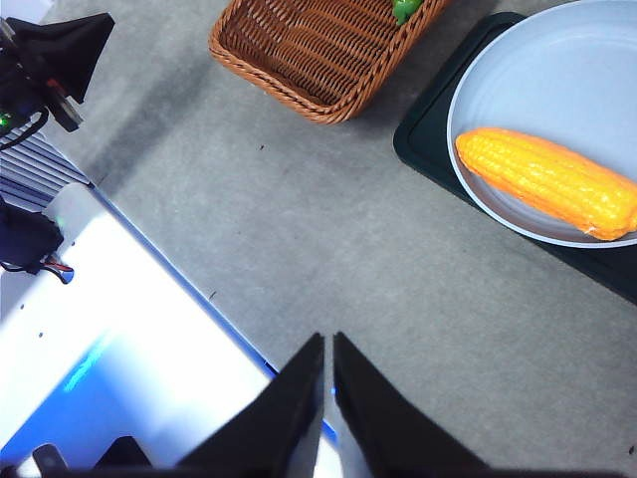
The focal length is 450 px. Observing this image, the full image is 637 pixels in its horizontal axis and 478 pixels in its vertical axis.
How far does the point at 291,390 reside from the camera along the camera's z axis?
0.288 ft

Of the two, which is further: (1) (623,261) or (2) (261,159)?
(2) (261,159)

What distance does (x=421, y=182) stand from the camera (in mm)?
391

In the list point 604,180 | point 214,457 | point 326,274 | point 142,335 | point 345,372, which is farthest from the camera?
point 142,335

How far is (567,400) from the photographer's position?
306mm

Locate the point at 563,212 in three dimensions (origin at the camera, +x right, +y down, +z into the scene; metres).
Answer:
(0.163, -0.017, 0.310)

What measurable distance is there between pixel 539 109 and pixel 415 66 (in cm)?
12.3

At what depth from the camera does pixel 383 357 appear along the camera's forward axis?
1.174 feet

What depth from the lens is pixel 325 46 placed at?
469 mm

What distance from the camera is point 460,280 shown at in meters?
0.354

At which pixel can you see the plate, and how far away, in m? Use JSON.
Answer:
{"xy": [556, 71], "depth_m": 0.368}

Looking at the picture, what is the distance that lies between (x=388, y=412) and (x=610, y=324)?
11.68 inches

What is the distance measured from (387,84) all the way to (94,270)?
14.59 inches

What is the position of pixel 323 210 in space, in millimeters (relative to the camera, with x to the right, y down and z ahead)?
(-2, -25, 418)

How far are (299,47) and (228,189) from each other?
17.1 centimetres

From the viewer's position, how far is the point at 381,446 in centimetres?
6.9

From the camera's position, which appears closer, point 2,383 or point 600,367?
point 600,367

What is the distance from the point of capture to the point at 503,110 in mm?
378
